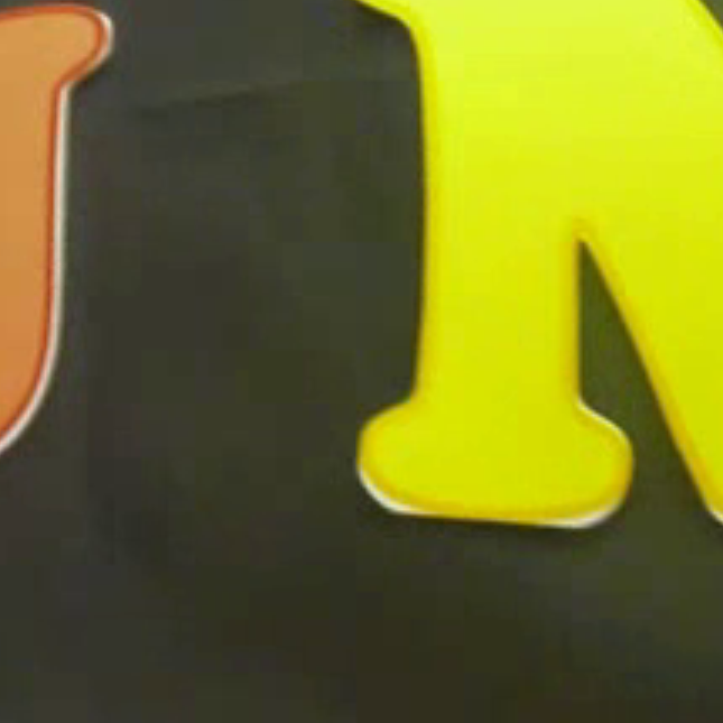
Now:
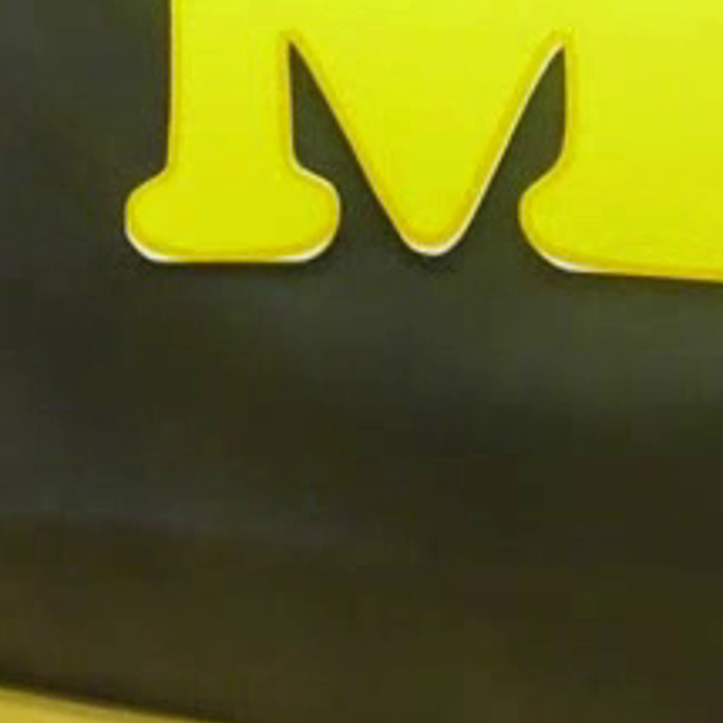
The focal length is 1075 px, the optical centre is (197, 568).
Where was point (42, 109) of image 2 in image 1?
[249, 290]
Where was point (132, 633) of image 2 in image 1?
out of view
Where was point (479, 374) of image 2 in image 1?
out of view
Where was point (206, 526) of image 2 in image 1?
out of view
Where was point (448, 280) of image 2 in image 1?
out of view
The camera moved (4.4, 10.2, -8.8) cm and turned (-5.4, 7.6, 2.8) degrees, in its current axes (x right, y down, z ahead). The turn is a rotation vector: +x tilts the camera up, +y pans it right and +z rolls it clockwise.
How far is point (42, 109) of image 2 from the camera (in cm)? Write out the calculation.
Same point in image 1: (249, 290)
Lens distortion: too large to triangulate
Depth by eye ≈ 54.1 cm
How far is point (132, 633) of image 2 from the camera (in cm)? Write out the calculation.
Same point in image 1: out of view, so can't triangulate
Depth by eye ≈ 67.1 cm
